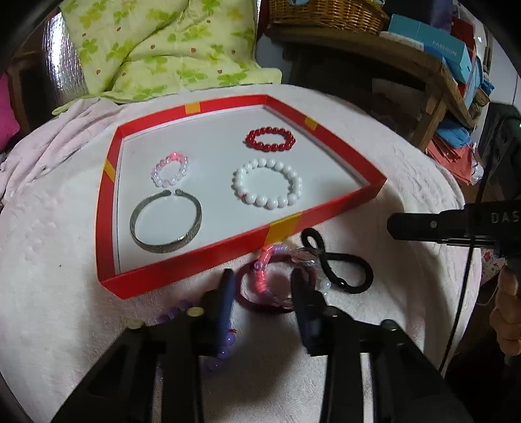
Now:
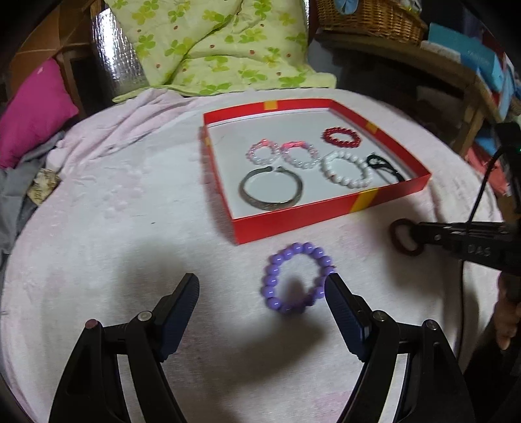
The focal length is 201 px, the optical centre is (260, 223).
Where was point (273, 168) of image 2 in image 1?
[171, 192]
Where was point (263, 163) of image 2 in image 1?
[164, 185]
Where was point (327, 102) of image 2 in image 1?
[261, 99]
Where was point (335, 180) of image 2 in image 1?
[248, 200]
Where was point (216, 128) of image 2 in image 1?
[131, 141]
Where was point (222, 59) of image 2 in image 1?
[162, 60]
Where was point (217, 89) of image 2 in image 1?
[151, 94]
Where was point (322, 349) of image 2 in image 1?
[228, 422]
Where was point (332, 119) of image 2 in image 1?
[266, 117]
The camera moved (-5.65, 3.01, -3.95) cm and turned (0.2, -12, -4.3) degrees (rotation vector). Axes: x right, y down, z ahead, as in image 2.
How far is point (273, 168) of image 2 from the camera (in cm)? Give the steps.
Same point in image 1: (171, 192)
Lens distortion: too large to triangulate
Estimated depth: about 22.8 cm
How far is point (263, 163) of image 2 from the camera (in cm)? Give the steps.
Same point in image 1: (164, 185)
Lens distortion: too large to triangulate
Estimated depth: about 23.4 cm
